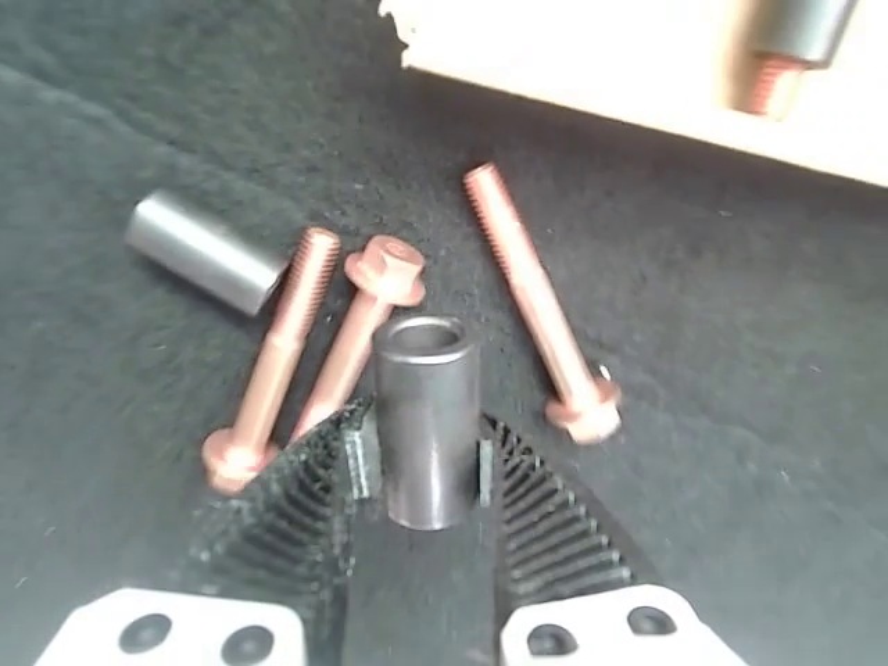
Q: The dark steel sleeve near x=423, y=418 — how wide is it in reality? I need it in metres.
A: 0.020 metres
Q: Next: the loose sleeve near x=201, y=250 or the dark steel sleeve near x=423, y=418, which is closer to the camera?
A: The dark steel sleeve
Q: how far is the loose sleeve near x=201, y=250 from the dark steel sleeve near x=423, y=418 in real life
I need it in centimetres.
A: 7.4 centimetres
